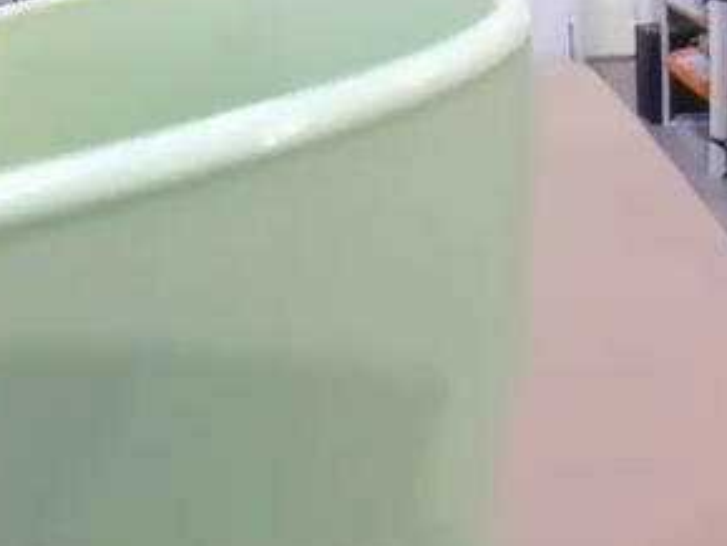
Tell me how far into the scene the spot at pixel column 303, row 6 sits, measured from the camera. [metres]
0.107 metres
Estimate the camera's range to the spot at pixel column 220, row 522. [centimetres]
6.1 centimetres
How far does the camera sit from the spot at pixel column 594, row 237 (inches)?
15.4 inches
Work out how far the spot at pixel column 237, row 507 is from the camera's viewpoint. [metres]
0.061 metres
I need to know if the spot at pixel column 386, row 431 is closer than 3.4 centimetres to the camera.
no
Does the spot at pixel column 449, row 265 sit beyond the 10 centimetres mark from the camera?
no
